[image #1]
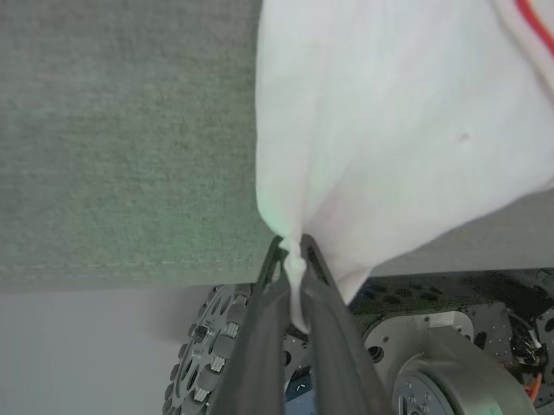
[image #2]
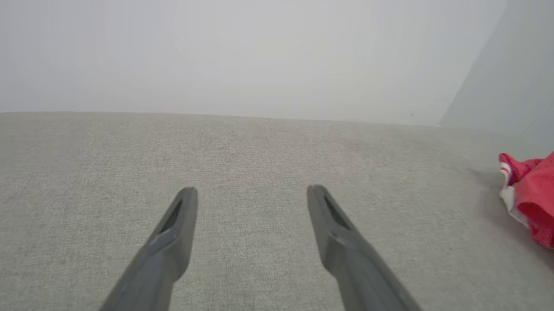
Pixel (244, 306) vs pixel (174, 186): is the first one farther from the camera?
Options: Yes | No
No
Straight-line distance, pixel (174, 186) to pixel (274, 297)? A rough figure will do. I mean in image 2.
5 inches
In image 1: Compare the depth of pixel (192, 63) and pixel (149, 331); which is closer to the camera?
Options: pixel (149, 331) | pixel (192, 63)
pixel (192, 63)
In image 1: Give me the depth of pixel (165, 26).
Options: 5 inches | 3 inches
3 inches
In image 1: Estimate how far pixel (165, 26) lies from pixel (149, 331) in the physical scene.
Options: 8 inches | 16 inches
16 inches
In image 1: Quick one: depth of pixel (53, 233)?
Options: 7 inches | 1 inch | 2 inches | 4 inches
4 inches
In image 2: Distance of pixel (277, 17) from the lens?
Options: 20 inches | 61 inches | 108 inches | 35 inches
20 inches
